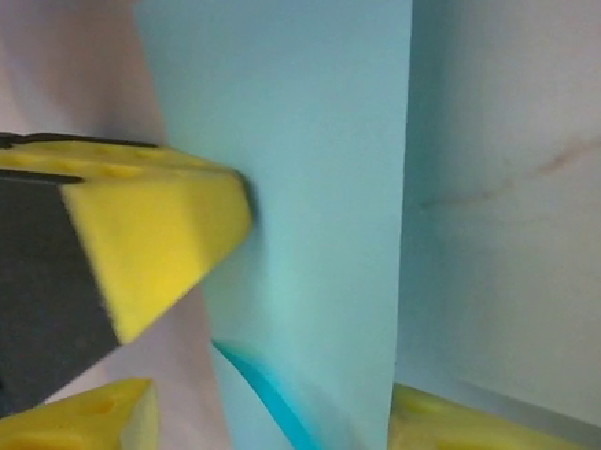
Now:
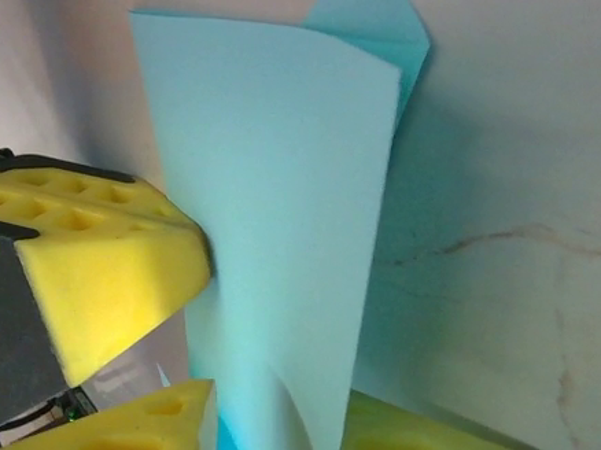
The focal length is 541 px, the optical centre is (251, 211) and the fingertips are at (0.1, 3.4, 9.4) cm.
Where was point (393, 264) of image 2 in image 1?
[482, 197]
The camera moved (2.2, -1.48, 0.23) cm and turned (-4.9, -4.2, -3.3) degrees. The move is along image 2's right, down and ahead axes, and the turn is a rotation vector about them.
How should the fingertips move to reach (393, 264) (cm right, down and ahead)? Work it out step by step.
In image 1: (482, 197)
Lens distortion: small
Without the rotation = (482, 197) rotated by (4.9, 4.2, 3.3) degrees = (534, 164)
Disparity in x = 534 - 393 = 141 px
Pixels from centre = 534 - 251 = 283 px
Depth = (focal length * move right - pixels from centre * move ahead) / disparity = (541 * 2.2 - 283 * 0.23) / 141 = (1190.2 - 65.09) / 141 = 1125.11 / 141 = 8.0 cm
Right of the camera = (x - centre x) * depth / focal length = (393 - 251) * 8.0 / 541 = 2.1 cm
Down from the camera = (y - centre y) * depth / focal length = (264 - 211) * 8.0 / 541 = 0.8 cm
Offset = (right, down, depth) - fingertips = (2.1, 0.8, 8.0) - (0.1, 3.4, 9.4) = (2.0, -2.6, -1.4) cm
Is that point where the fingertips would close? no
